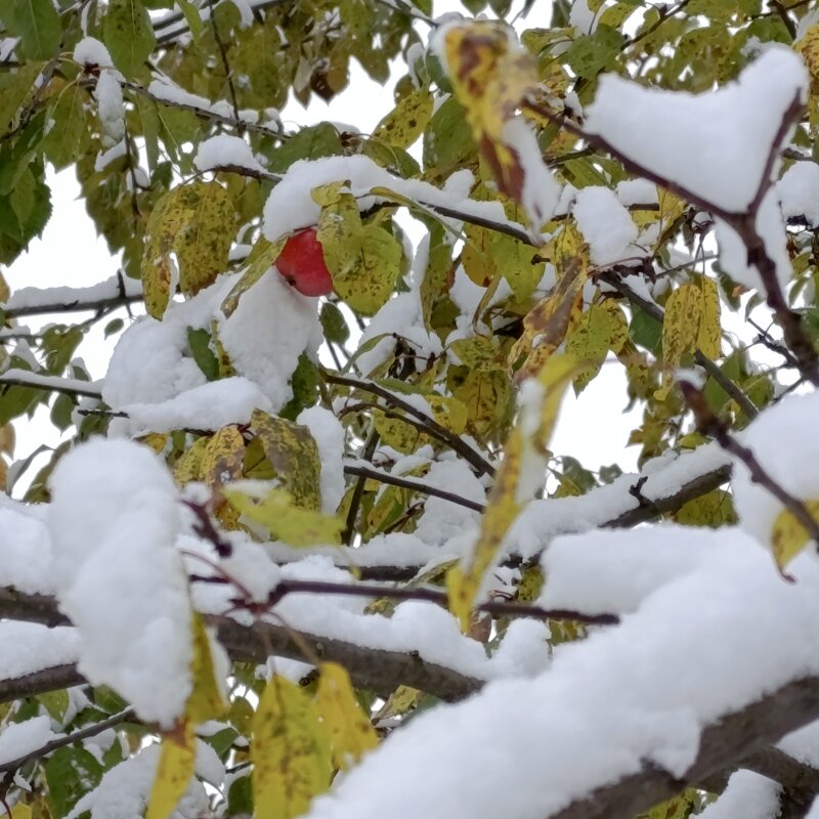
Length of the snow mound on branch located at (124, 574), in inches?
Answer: Roughly 5.1 in.
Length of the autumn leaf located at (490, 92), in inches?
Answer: Roughly 2.9 in.
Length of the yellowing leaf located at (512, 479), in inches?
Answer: Roughly 4.7 in.
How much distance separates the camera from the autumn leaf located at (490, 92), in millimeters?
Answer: The autumn leaf located at (490, 92) sits about 614 mm away.
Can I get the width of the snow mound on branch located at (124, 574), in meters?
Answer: Probably around 0.056 m.
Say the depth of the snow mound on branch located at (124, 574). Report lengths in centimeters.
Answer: Somewhere near 66.9 cm.
